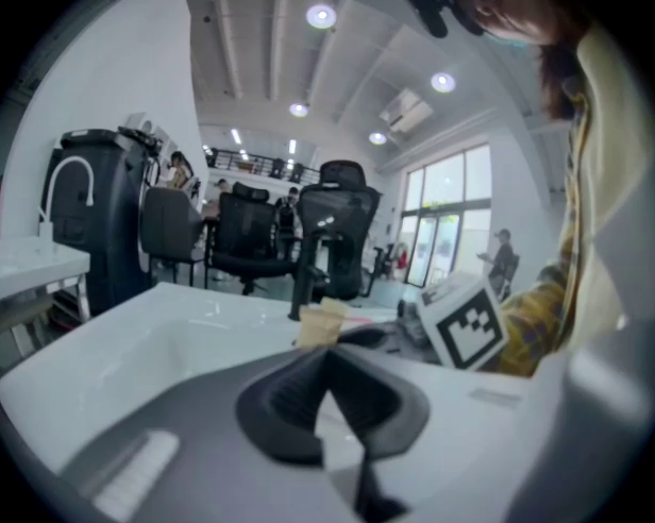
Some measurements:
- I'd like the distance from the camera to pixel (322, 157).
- It's about 512.2 cm away.
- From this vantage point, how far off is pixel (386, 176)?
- About 572.4 cm from the camera.
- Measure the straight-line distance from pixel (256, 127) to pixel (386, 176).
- The distance is about 512.4 cm.
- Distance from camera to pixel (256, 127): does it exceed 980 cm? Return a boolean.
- false
